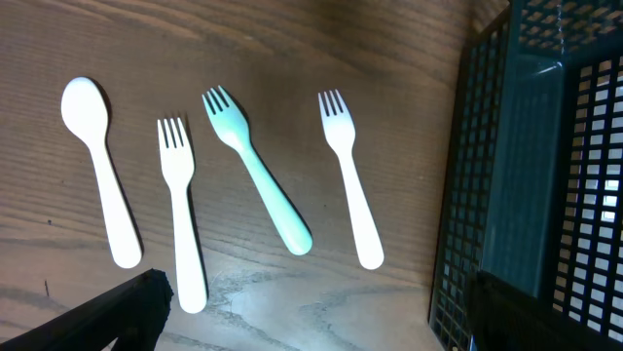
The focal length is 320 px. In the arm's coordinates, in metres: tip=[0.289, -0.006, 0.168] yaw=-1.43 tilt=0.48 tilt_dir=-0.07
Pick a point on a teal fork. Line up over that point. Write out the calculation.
Teal fork: pixel (226, 116)
Spot straight below the gripper: (291, 218)
Offset right in the image ≈ -0.054 m
Offset up in the image ≈ 0.084 m
Image right, in the arm's axes = (cos(yaw), sin(yaw)) = (cos(-1.43), sin(-1.43)) = (0.140, -0.990)
Image up, in the arm's axes = (-sin(yaw), cos(yaw)) = (0.990, 0.140)
Move = offset right * image right + offset up * image up = -0.054 * (0.140, -0.990) + 0.084 * (0.990, 0.140) = (0.076, 0.065) m
Target = tip + move = (0.289, -0.006) + (0.076, 0.065) = (0.365, 0.059) m
Distance to move = sqrt(0.076^2 + 0.065^2) = 0.100 m
Lined up before moving (within 0.02 m)? 0.100 >= 0.02, so no
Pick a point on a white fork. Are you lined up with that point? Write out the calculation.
White fork: pixel (176, 160)
Spot straight below the gripper: (291, 218)
Offset right in the image ≈ -0.095 m
Offset up in the image ≈ 0.048 m
Image right, in the arm's axes = (cos(yaw), sin(yaw)) = (cos(-1.43), sin(-1.43)) = (0.140, -0.990)
Image up, in the arm's axes = (-sin(yaw), cos(yaw)) = (0.990, 0.140)
Move = offset right * image right + offset up * image up = -0.095 * (0.140, -0.990) + 0.048 * (0.990, 0.140) = (0.034, 0.101) m
Target = tip + move = (0.289, -0.006) + (0.034, 0.101) = (0.323, 0.095) m
Distance to move = sqrt(0.034^2 + 0.101^2) = 0.107 m
Lined up (within 0.02 m)? 0.107 >= 0.02, so no
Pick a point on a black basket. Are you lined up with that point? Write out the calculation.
Black basket: pixel (535, 159)
Spot straight below the gripper: (291, 218)
Offset right in the image ≈ 0.225 m
Offset up in the image ≈ 0.053 m
Image right, in the arm's axes = (cos(yaw), sin(yaw)) = (cos(-1.43), sin(-1.43)) = (0.140, -0.990)
Image up, in the arm's axes = (-sin(yaw), cos(yaw)) = (0.990, 0.140)
Move = offset right * image right + offset up * image up = 0.225 * (0.140, -0.990) + 0.053 * (0.990, 0.140) = (0.084, -0.215) m
Target = tip + move = (0.289, -0.006) + (0.084, -0.215) = (0.373, -0.221) m
Distance to move = sqrt(0.084^2 + (-0.215)^2) = 0.231 m
Lined up (within 0.02 m)? 0.231 >= 0.02, so no
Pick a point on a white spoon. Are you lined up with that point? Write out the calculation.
White spoon: pixel (83, 106)
Spot straight below the gripper: (291, 218)
Offset right in the image ≈ -0.169 m
Offset up in the image ≈ 0.091 m
Image right, in the arm's axes = (cos(yaw), sin(yaw)) = (cos(-1.43), sin(-1.43)) = (0.140, -0.990)
Image up, in the arm's axes = (-sin(yaw), cos(yaw)) = (0.990, 0.140)
Move = offset right * image right + offset up * image up = -0.169 * (0.140, -0.990) + 0.091 * (0.990, 0.140) = (0.066, 0.180) m
Target = tip + move = (0.289, -0.006) + (0.066, 0.180) = (0.355, 0.174) m
Distance to move = sqrt(0.066^2 + 0.180^2) = 0.192 m
Lined up (within 0.02 m)? 0.192 >= 0.02, so no
